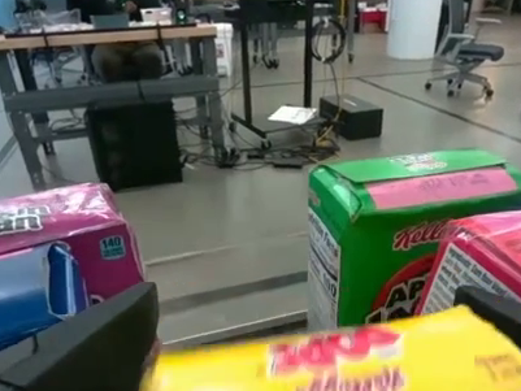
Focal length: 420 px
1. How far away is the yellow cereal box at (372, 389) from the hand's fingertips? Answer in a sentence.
The yellow cereal box at (372, 389) sits 44 millimetres from the gripper's fingertips.
